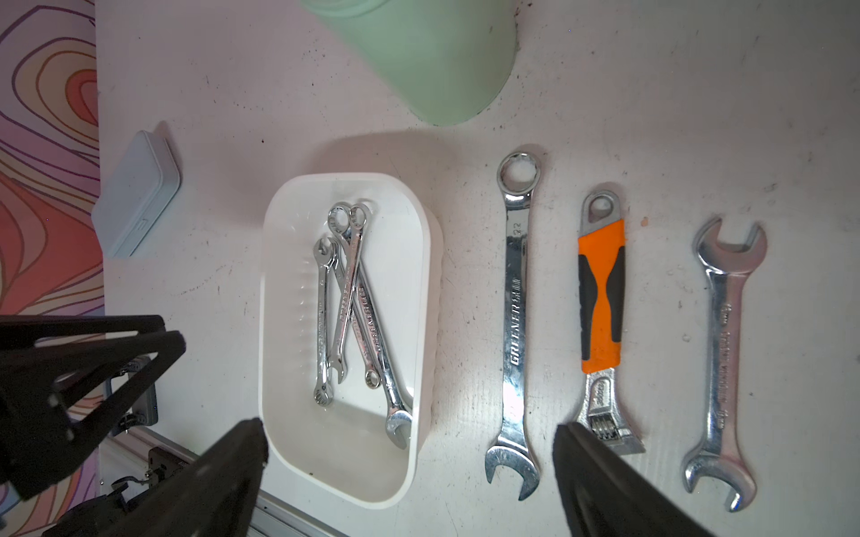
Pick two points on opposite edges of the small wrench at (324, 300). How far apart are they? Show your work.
Real size: about 17.2 cm
Edges: (324, 237), (324, 405)
Apparent size = 405 - 237 = 168 px
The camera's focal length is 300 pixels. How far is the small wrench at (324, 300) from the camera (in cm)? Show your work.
Depth = focal length * real size / apparent size = 300 * 17.2 / 168 = 30.7 cm
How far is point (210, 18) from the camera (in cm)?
39.4
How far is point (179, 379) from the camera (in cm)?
44.9
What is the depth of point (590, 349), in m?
0.22
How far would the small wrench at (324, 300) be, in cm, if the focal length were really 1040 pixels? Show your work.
Depth = focal length * real size / apparent size = 1040 * 17.2 / 168 = 106.5 cm
